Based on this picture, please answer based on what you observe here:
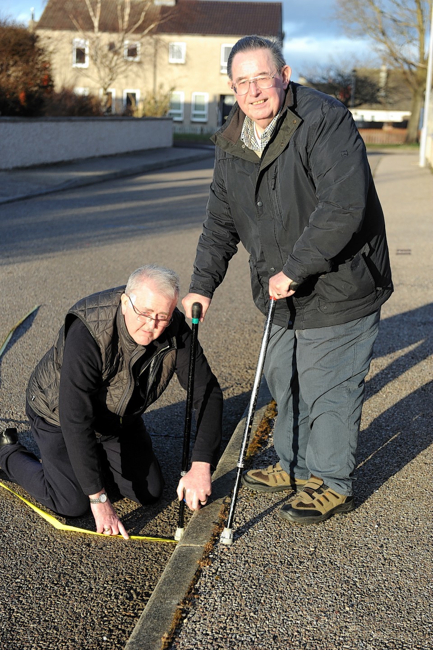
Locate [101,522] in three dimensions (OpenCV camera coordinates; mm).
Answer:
(-522, 898, 3244)

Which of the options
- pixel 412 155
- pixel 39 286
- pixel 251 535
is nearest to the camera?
pixel 251 535

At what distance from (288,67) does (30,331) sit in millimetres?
3912

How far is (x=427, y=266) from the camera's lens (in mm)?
9453

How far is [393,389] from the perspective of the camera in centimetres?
508

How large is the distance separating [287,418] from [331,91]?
60.1 metres

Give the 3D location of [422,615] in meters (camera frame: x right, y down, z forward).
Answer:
(0.78, 1.10, 2.70)

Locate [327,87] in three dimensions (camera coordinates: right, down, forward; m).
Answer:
(9.38, -20.06, 60.12)

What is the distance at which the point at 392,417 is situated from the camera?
15.1 feet

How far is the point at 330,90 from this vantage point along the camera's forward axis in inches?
2360

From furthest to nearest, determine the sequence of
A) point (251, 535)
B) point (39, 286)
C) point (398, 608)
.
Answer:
point (39, 286)
point (251, 535)
point (398, 608)

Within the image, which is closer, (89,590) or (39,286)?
(89,590)

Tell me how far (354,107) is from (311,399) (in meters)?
64.7

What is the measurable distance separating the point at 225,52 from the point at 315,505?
53.0 m

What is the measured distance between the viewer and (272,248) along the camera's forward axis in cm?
321

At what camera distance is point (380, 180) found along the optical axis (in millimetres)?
21938

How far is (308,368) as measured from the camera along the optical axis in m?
3.32

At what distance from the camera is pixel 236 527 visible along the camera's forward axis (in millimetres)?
3299

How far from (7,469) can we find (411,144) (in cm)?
5027

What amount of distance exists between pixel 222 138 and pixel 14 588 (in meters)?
2.13

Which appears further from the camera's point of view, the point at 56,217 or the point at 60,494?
the point at 56,217

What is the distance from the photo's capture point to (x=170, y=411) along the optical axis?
484cm

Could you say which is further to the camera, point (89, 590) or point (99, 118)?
point (99, 118)
